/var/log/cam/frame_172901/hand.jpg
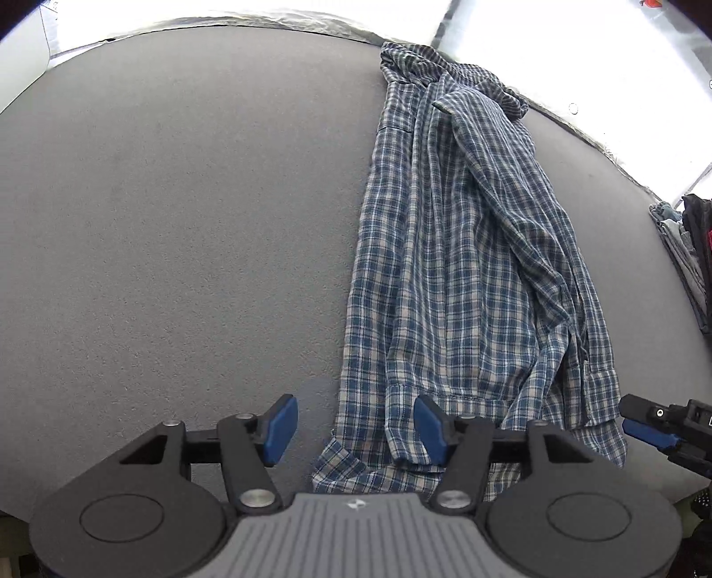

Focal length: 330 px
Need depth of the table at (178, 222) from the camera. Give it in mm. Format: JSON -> {"value_mm": 185}
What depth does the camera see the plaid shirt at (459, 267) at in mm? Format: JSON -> {"value_mm": 206}
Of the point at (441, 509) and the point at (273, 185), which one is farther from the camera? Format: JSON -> {"value": "point at (273, 185)"}
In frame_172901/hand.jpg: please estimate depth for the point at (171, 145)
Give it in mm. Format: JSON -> {"value_mm": 213}
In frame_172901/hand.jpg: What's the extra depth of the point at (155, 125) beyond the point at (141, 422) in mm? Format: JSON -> {"value_mm": 84}
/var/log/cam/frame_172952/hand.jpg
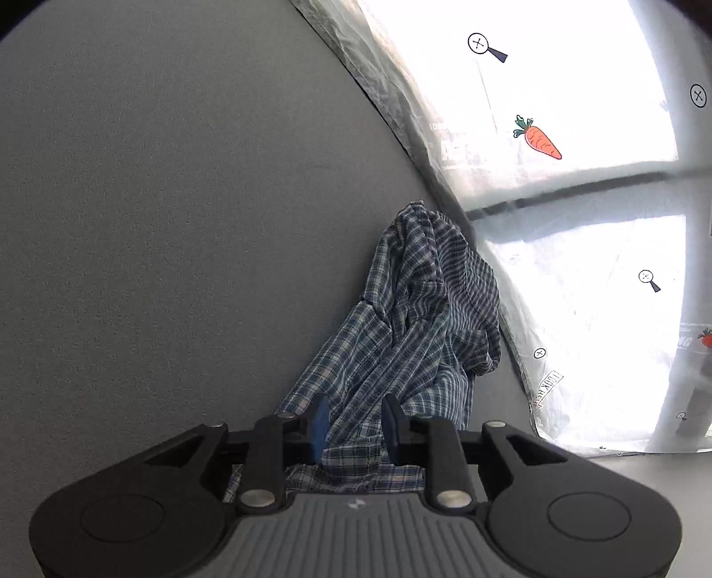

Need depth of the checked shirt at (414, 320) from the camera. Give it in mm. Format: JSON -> {"value_mm": 270}
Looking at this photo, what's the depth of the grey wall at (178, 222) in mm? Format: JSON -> {"value_mm": 157}
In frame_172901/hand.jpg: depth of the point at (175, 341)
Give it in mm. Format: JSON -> {"value_mm": 157}
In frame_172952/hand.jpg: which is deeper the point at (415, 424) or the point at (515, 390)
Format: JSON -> {"value": "point at (515, 390)"}
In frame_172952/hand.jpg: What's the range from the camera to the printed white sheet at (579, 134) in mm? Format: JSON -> {"value_mm": 260}
